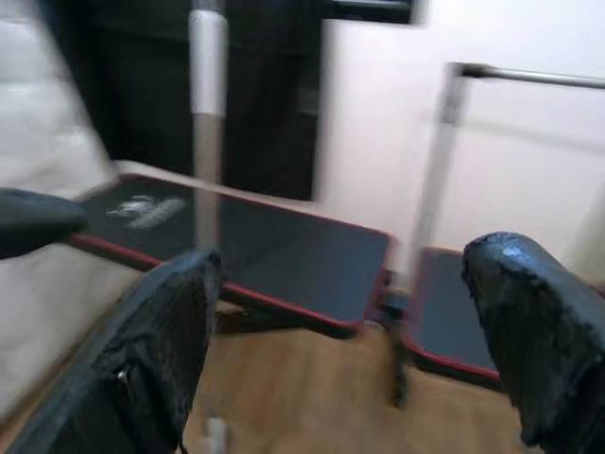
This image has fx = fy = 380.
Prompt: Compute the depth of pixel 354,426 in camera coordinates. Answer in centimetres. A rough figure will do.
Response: 97 centimetres or so.

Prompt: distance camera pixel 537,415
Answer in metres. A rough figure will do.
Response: Close to 0.07 metres.

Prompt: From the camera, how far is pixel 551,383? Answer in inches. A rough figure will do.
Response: Close to 3 inches.

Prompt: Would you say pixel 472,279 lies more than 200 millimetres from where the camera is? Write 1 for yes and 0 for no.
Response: 0

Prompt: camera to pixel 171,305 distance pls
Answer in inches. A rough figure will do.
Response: Around 3 inches.

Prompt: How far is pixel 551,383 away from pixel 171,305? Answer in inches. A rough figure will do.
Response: Estimated: 3 inches.

